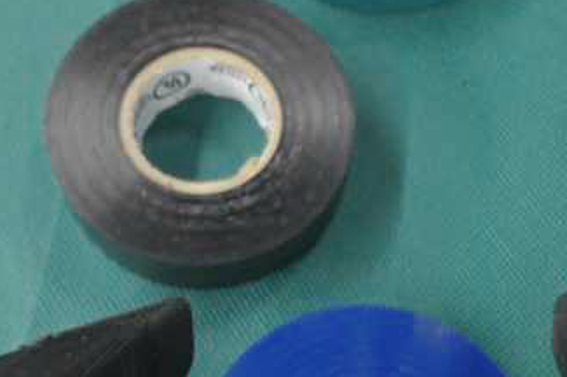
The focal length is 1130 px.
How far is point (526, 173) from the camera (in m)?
0.280
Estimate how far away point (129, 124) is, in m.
0.255
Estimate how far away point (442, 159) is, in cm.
27.9
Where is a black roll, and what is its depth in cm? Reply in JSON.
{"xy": [170, 46], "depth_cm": 26.2}
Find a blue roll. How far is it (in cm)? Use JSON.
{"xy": [391, 365], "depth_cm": 24.3}
